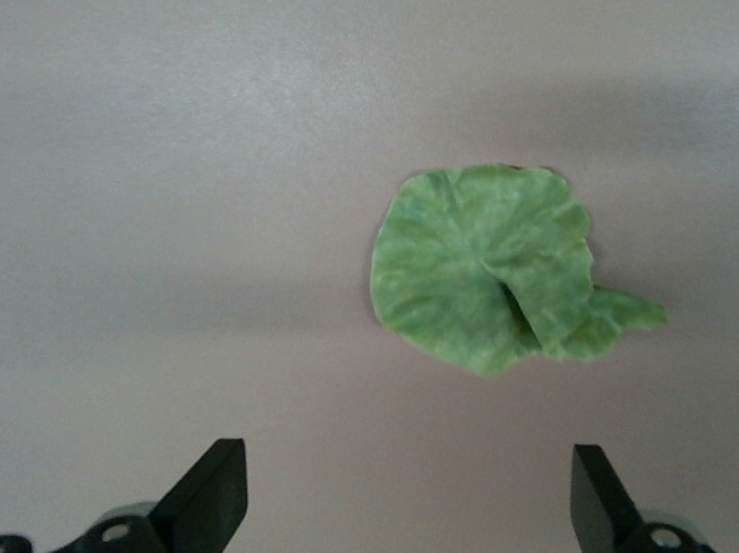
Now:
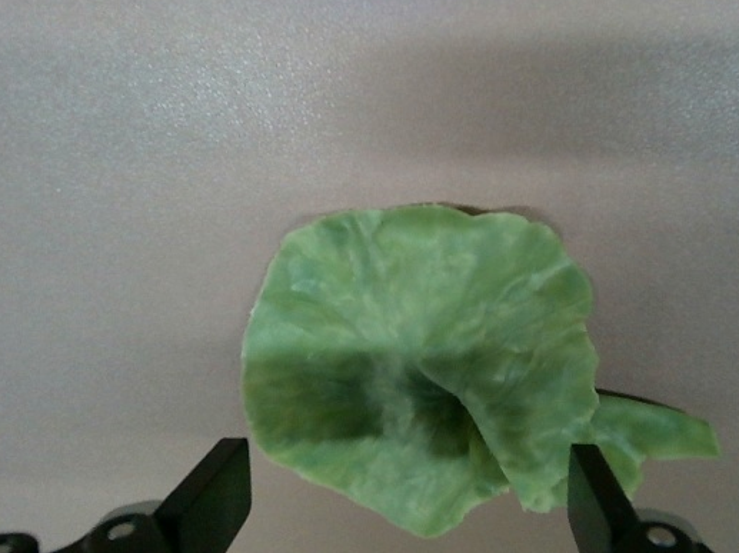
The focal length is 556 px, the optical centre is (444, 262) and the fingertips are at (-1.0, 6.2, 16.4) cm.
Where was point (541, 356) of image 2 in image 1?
[557, 258]
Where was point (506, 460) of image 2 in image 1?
[535, 324]
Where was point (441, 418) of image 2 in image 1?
[496, 298]
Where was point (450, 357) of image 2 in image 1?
[502, 259]
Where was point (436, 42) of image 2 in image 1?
[496, 71]
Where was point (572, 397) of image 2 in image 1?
[576, 285]
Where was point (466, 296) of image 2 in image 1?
[513, 220]
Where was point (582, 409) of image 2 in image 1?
[582, 293]
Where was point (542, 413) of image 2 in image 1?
[557, 294]
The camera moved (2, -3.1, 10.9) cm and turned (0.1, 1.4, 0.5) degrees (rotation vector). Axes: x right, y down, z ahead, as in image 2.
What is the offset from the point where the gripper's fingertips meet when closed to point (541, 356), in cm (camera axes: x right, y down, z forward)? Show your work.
In image 1: (557, 258)
Lens distortion: small
Corrected for the turn = (557, 258) rotated by (-0.1, -1.4, -0.5) degrees = (543, 258)
Parallax in y = 258 − 356 = -98 px
Pixels from centre = 258 − 262 = -4 px
Depth = (focal length × move down − pixels from centre × move ahead) / parallax = (556 × (-3.1) − (-4) × 10.9) / (-98) = (-1723.6 − (-43.6)) / (-98) = -1680 / (-98) = 17.1 cm
Right of the camera = (x − centre x) × depth / focal length = (541 − 444) × 17.1 / 556 = 3.0 cm
Down from the camera = (y − centre y) × depth / focal length = (356 − 262) × 17.1 / 556 = 2.9 cm
From the fingertips = (right, down, depth) − fingertips = (3.0, 2.9, 17.1) − (-1.0, 6.2, 16.4) = (4.0, -3.3, 0.7) cm
Between the fingers? no
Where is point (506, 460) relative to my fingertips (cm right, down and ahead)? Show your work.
In image 1: (535, 324)
Lens distortion: small
Corrected for the turn = (535, 324) rotated by (-0.1, -1.4, -0.5) degrees = (522, 324)
Parallax in y = 324 − 460 = -136 px
Pixels from centre = 324 − 262 = 62 px
Depth = (focal length × move down − pixels from centre × move ahead) / parallax = (556 × (-3.1) − 62 × 10.9) / (-136) = (-1723.6 − 675.8) / (-136) = -2399.4 / (-136) = 17.6 cm
Right of the camera = (x − centre x) × depth / focal length = (506 − 444) × 17.6 / 556 = 2.0 cm
Down from the camera = (y − centre y) × depth / focal length = (460 − 262) × 17.6 / 556 = 6.3 cm
From the fingertips = (right, down, depth) − fingertips = (2.0, 6.3, 17.6) − (-1.0, 6.2, 16.4) = (3.0, 0.1, 1.2) cm
Between the fingers? maybe
